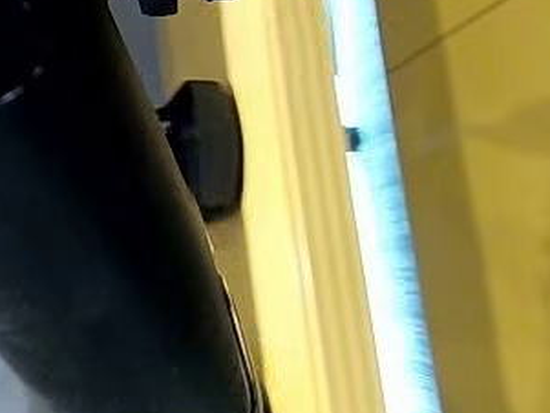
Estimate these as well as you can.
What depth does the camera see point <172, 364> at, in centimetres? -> 7.7
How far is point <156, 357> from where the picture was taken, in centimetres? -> 7.5
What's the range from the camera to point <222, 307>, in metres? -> 0.087
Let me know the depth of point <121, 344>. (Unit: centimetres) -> 7.1
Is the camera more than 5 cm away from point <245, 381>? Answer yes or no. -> yes
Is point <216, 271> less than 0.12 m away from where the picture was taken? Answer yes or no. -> yes
